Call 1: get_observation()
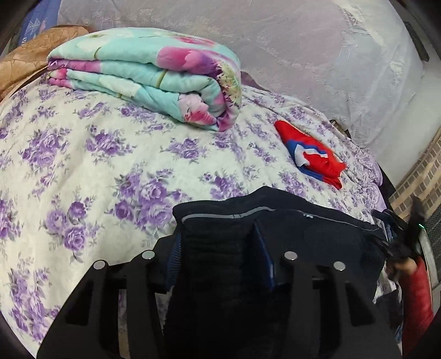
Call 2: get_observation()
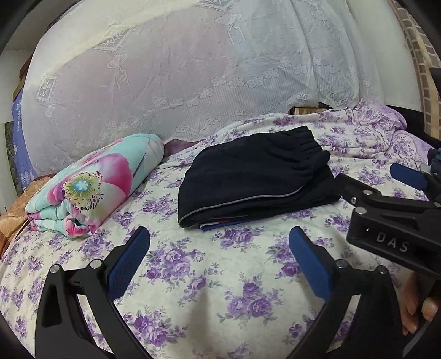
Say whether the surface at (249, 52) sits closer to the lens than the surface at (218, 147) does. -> No
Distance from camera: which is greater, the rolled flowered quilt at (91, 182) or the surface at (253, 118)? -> The surface at (253, 118) is deeper.
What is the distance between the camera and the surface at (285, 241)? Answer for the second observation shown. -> That's 191 millimetres.
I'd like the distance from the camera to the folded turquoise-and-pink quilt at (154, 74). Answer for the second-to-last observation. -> Roughly 211 millimetres.
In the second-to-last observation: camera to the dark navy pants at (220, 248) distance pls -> It's 115 millimetres away.
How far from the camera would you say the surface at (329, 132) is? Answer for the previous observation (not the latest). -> Depth: 567 millimetres.
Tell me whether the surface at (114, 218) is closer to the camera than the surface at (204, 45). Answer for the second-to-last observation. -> Yes
